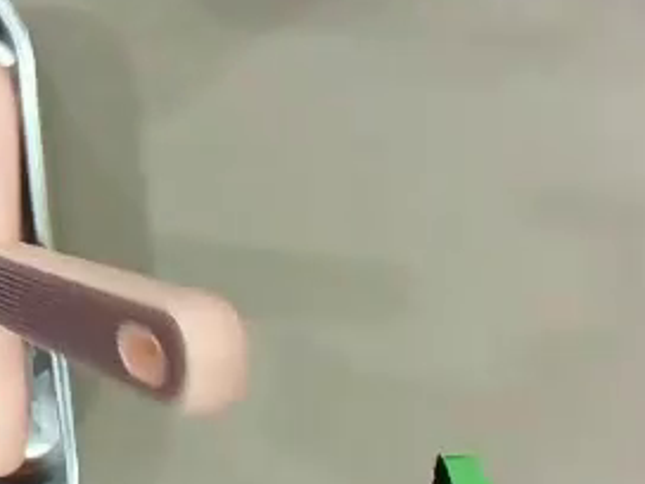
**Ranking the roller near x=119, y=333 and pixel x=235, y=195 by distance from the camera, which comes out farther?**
pixel x=235, y=195

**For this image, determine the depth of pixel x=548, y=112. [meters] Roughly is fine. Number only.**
0.32

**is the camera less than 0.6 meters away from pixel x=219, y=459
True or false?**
true

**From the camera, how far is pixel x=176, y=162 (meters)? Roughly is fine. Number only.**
0.30

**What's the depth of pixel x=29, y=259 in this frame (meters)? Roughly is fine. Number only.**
0.22

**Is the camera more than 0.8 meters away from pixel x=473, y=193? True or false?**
false

